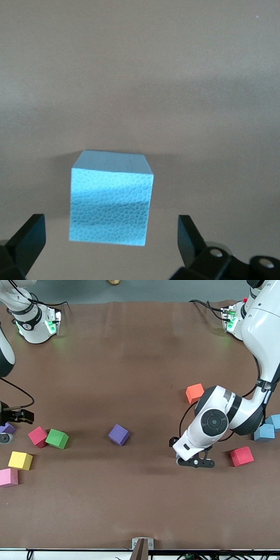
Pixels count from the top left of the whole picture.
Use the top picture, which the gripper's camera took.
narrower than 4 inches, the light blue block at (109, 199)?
yep
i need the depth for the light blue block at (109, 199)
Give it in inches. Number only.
6.5
